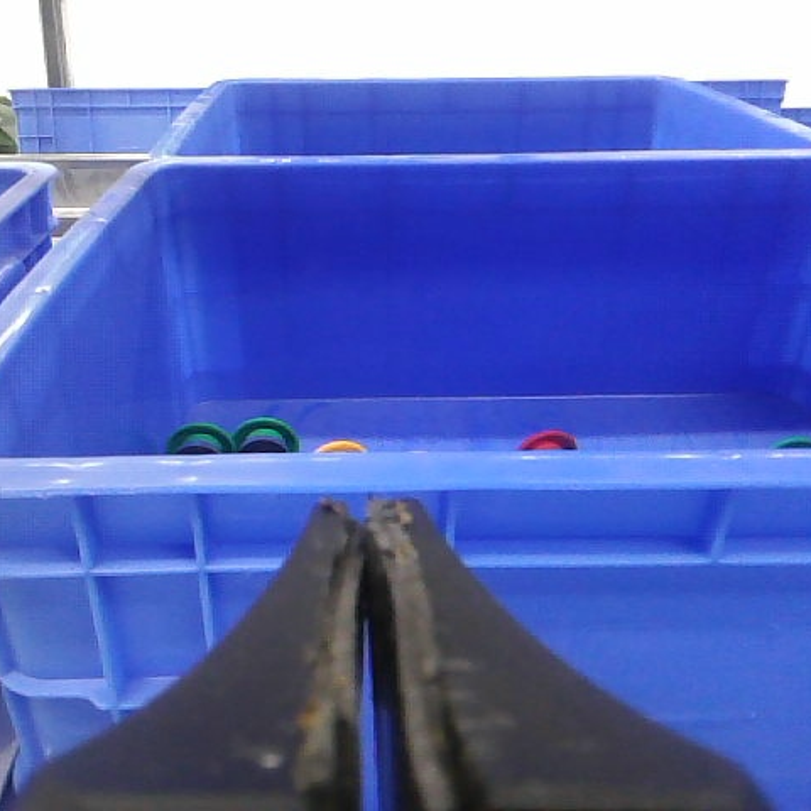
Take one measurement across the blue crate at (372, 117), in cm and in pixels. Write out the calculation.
True size ≈ 42.9 cm
Opposite edges: (179, 118), (771, 115)
Size in the image = √((771 - 179)² + (118 - 115)²) = 592 px
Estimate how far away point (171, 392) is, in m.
0.486
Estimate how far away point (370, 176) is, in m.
0.481
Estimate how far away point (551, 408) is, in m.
0.539
